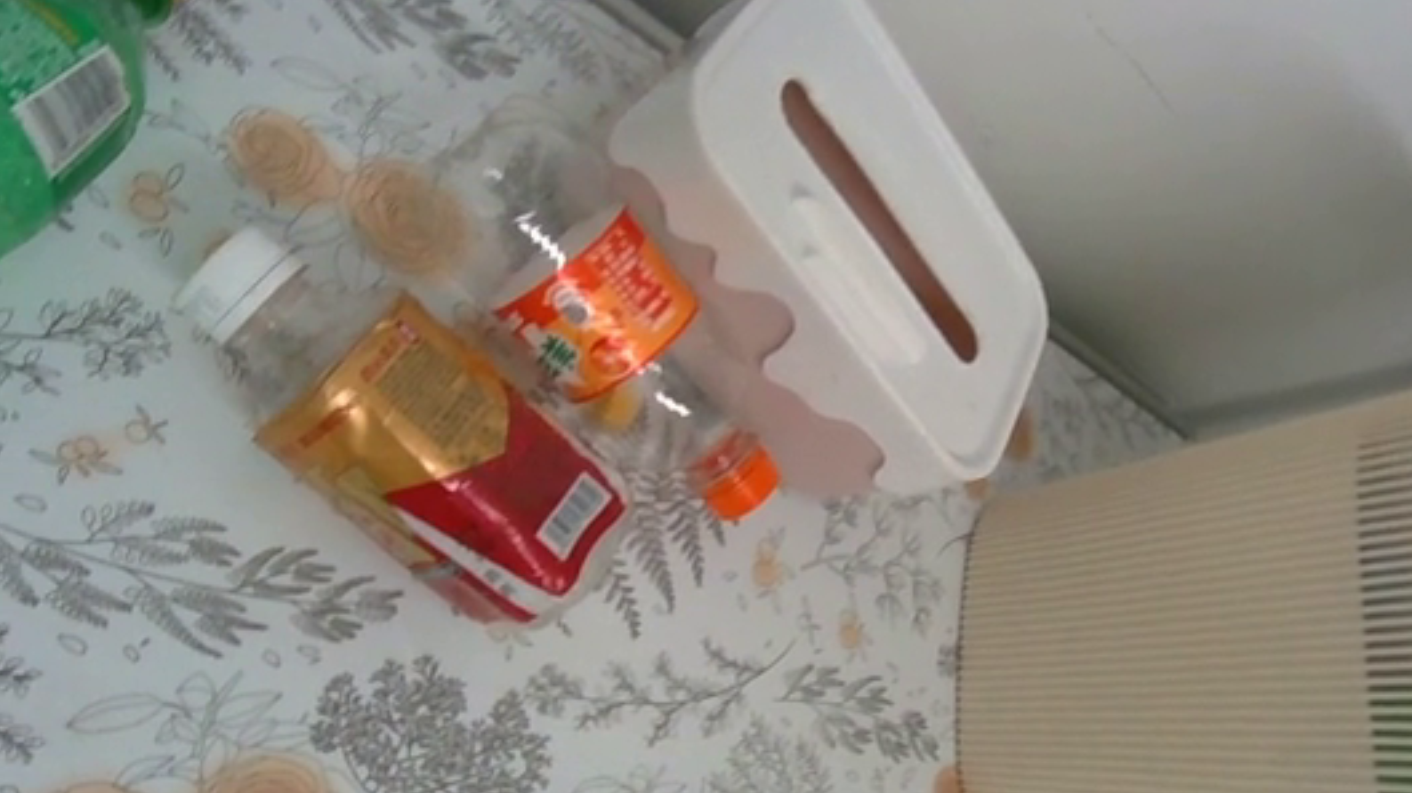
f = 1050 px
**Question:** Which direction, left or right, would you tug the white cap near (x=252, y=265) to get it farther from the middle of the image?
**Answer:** Left

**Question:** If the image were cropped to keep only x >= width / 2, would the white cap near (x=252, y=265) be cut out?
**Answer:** Yes

